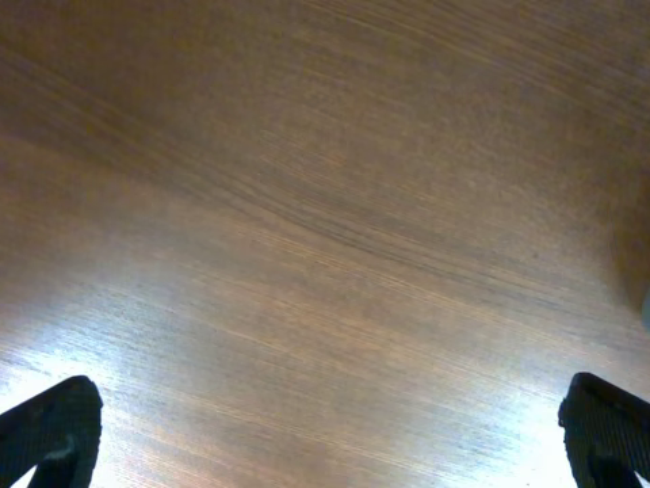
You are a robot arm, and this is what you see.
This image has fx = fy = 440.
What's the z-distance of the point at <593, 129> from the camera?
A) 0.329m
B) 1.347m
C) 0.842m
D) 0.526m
A
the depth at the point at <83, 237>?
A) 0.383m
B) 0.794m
A
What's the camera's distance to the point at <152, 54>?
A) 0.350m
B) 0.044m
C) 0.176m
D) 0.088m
A
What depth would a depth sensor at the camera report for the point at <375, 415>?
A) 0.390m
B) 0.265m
A
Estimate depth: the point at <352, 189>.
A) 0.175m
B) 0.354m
B
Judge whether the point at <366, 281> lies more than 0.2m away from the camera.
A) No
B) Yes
B
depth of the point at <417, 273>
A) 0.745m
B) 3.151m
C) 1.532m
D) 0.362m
D
